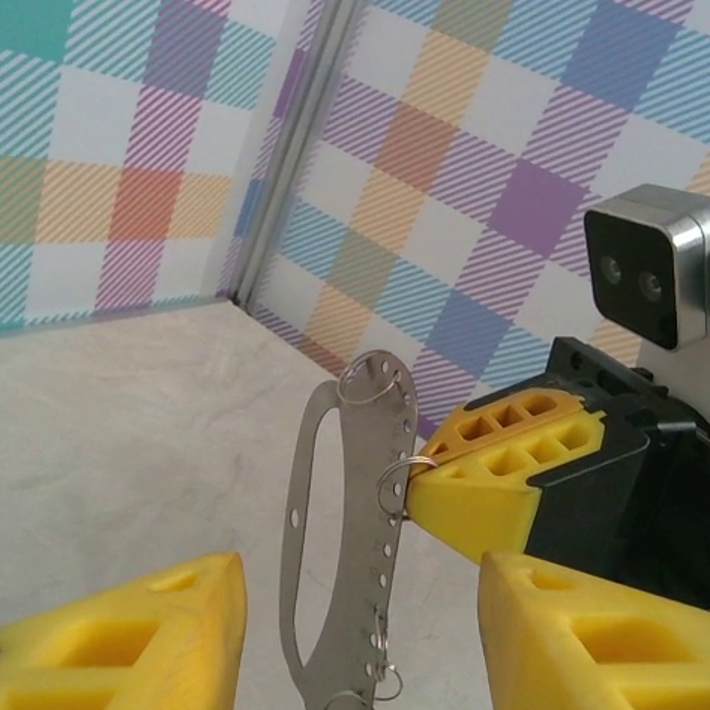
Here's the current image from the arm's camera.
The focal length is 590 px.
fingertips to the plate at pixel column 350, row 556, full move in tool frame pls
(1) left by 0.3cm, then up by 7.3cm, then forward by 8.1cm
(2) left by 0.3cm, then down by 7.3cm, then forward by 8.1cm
(2) left by 0.3cm, then down by 7.3cm, then forward by 8.1cm

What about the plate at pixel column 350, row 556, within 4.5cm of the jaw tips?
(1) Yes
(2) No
(2) No

